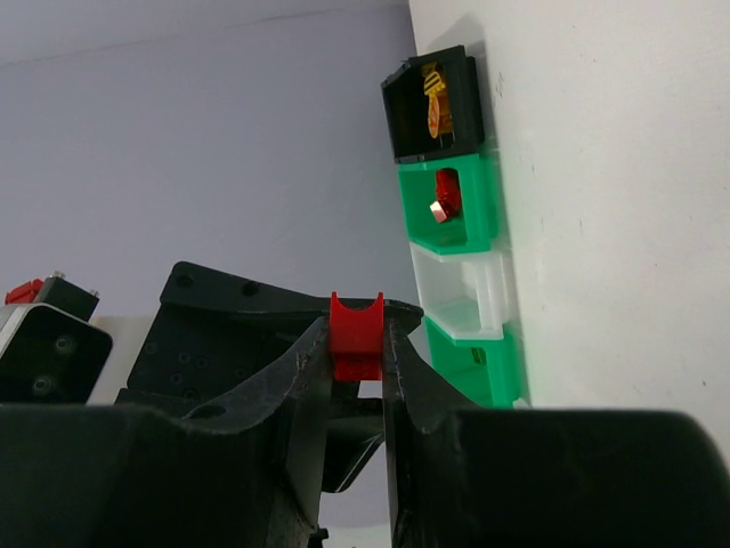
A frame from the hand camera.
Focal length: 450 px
The spot at pixel (185, 361) sits 20.3 centimetres from the camera.
Seen from the camera, the small red plastic brick seen at (355, 332) lies at a depth of 12.9 centimetres.
The 3D distance between the spot at pixel (400, 75) and the small red plastic brick seen at (355, 332) comes to 53.5 centimetres.
The depth at the spot at pixel (400, 75) is 58.7 centimetres.
From the viewpoint, the spot at pixel (453, 380) is farther than the spot at pixel (332, 356) by approximately 62.4 centimetres.
Relative to the camera, the spot at pixel (334, 285) sits at a depth of 80.8 centimetres.
The z-distance from the camera to the spot at pixel (176, 70) is 68.3 centimetres.
